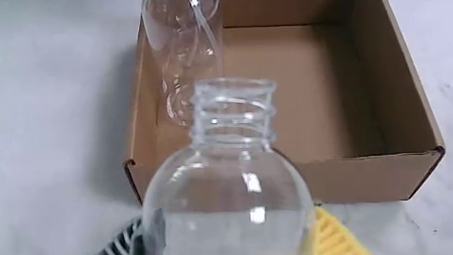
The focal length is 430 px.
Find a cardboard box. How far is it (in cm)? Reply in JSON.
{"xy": [312, 29], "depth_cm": 32.4}
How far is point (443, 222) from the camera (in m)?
0.24
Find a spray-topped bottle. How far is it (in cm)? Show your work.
Pixel: (180, 8)
Endpoints: (143, 19), (220, 11)
Span in the image = √((220 − 143)² + (19 − 11)²) = 77 px
True span ≈ 4.2 cm
Distance from the camera = focal length × true span ÷ span in the image = 430 × 4.2 ÷ 77 = 23.5 cm
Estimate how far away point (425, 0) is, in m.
0.35
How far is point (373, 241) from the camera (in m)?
0.24
